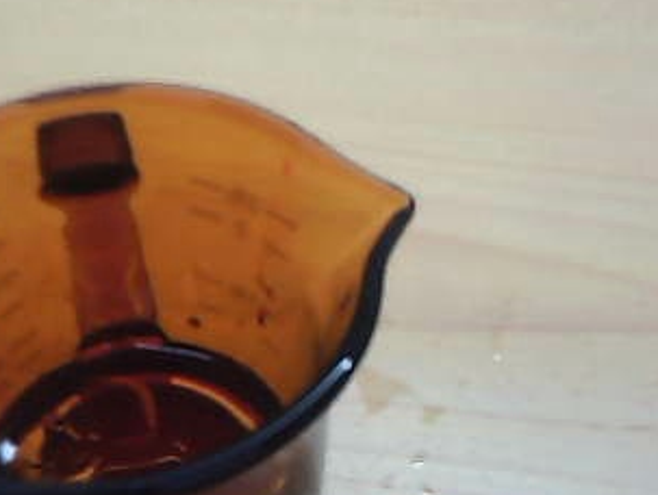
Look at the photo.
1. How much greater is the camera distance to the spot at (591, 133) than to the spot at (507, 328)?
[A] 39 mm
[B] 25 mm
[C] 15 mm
A
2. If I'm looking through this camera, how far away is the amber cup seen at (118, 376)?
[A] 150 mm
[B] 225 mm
A
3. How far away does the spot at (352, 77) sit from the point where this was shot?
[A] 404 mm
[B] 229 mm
B
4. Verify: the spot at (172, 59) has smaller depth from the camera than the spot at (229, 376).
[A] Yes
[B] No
B
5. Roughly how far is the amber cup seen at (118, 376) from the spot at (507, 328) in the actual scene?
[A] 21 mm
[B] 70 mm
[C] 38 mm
B
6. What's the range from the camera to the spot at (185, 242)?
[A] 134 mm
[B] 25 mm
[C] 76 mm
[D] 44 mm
A
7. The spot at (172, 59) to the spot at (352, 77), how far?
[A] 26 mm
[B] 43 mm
B
